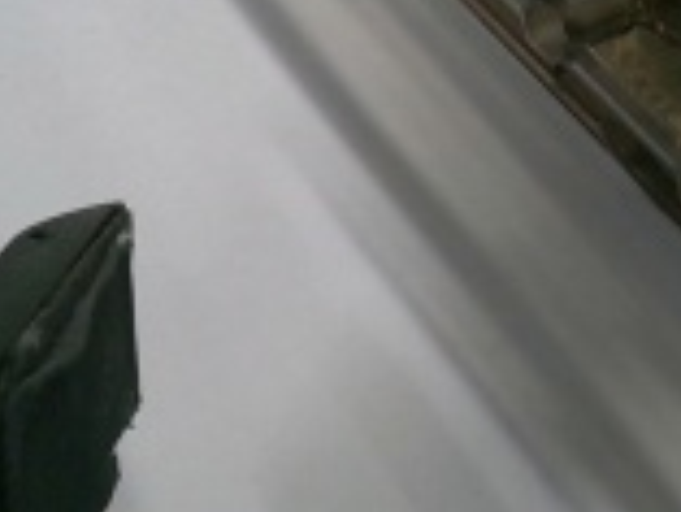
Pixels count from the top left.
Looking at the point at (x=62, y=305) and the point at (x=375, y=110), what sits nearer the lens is the point at (x=62, y=305).
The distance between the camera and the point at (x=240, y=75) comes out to seventeen centimetres.
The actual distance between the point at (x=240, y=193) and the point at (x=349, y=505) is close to five centimetres.
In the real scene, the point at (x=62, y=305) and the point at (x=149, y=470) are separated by six centimetres, point to point.
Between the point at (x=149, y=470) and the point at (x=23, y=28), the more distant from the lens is the point at (x=23, y=28).
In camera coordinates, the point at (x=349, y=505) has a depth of thirteen centimetres.
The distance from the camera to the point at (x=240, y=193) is fifteen centimetres.
